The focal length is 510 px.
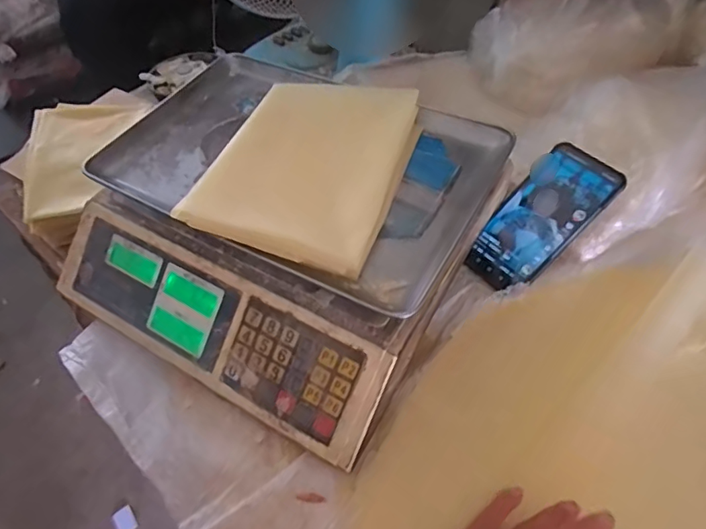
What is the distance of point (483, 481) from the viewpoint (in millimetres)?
409

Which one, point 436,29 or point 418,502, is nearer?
point 418,502

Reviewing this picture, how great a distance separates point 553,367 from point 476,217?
14.9cm

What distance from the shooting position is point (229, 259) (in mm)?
428

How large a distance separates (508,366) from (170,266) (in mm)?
311

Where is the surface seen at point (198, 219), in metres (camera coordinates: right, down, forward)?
(-0.121, -0.035, 0.390)

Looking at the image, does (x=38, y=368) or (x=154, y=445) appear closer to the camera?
(x=154, y=445)

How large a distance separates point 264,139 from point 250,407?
0.24m

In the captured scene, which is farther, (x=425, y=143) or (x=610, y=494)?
(x=425, y=143)

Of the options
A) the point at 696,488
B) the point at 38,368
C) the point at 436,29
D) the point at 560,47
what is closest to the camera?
the point at 696,488

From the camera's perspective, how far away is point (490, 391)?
0.45 m

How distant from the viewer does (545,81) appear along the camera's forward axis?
0.66 meters

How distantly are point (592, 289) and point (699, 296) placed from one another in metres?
0.09

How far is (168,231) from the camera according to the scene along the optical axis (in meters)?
0.45

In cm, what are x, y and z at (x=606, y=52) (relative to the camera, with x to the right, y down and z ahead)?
(31.4, -26.5, 66.9)

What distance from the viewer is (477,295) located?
1.660ft

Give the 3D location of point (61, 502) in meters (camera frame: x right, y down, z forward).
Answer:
(-0.501, 0.409, 0.838)

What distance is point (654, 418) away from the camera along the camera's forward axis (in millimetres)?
436

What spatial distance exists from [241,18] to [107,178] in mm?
1291

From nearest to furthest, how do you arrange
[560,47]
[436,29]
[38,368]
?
[560,47] < [436,29] < [38,368]

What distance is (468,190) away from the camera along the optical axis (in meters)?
0.44

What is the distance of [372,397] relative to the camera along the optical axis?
37.7 cm

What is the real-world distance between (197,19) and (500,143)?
1.12m
